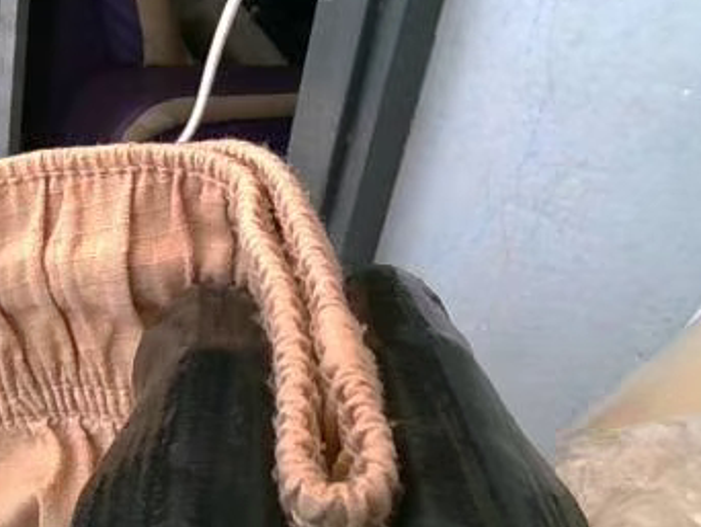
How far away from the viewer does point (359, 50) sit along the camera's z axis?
66.7cm

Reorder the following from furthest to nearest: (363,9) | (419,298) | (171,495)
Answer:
1. (363,9)
2. (419,298)
3. (171,495)

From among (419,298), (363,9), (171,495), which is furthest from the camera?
(363,9)

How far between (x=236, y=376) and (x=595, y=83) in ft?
2.028

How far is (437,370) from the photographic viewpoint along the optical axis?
0.071 metres

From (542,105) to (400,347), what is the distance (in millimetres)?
625

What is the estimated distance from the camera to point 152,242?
0.315ft

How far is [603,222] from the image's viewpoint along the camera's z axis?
661 mm

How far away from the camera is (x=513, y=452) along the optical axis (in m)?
0.066

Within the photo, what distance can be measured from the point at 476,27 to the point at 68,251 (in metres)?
0.623

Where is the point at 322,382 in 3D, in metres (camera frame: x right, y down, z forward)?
(-0.002, 0.010, 0.069)

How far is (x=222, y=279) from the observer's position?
0.093 metres

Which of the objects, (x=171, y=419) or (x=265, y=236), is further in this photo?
(x=265, y=236)

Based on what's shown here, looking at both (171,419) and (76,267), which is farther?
(76,267)

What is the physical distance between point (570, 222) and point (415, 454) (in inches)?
25.01

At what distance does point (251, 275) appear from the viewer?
3.26 inches

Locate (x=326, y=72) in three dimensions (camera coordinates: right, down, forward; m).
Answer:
(-0.021, -0.160, 0.690)

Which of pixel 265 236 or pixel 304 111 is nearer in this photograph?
pixel 265 236

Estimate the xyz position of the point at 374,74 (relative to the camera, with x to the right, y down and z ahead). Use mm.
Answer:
(17, -155, 679)

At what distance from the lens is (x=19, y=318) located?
0.101 metres

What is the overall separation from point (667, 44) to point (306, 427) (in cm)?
60.3

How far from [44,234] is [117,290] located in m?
0.012

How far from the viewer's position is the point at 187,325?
0.246ft
